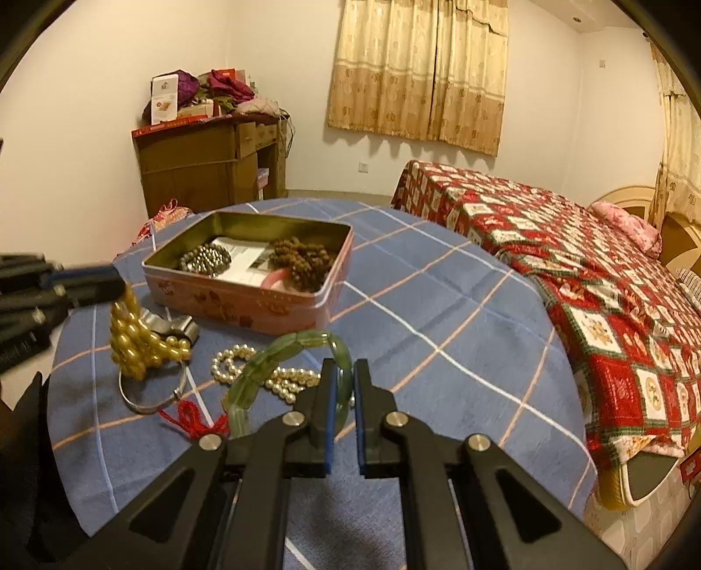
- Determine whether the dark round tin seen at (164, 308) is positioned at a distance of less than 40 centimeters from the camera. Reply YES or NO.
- I can't answer that: there isn't a dark round tin in the photo.
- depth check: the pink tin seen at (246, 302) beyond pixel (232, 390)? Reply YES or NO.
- YES
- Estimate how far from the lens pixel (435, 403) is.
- Somewhere near 17.7 centimeters.
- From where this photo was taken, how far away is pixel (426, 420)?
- I'd estimate 16.6 centimeters.
